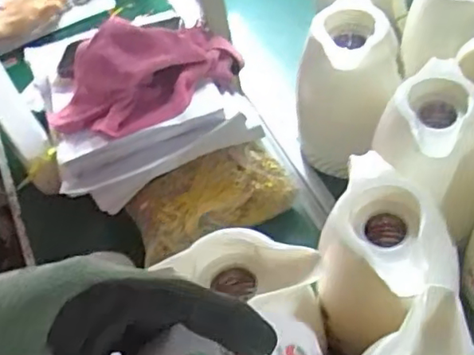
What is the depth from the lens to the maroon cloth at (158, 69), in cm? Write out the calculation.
Edge pixels: (71, 70), (231, 89)
Physical size across the view ≈ 18.8 cm
Apparent size = √((231 − 71)² + (89 − 70)²) = 161 px
Focal length ≈ 600 px
Distance = focal length × physical size ÷ apparent size = 600 × 18.8 ÷ 161 = 70.1 cm
